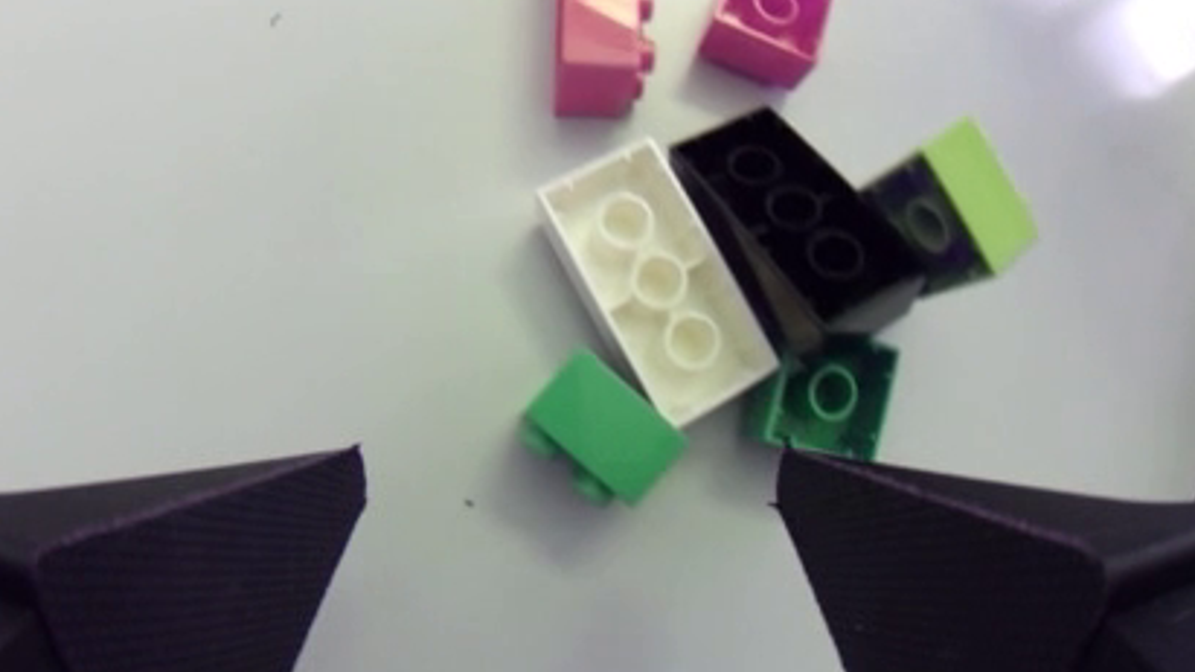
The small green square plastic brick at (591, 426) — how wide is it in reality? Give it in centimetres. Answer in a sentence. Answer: A gripper closing on the small green square plastic brick at (591, 426) needs an opening of about 2 cm.
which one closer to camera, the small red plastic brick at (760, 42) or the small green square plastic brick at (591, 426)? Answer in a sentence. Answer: In the comparison between the small red plastic brick at (760, 42) and the small green square plastic brick at (591, 426), the closer to the camera is the small green square plastic brick.
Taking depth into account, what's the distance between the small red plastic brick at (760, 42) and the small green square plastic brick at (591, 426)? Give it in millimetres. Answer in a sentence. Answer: The direct distance between the small red plastic brick at (760, 42) and the small green square plastic brick at (591, 426) works out to 111 mm.
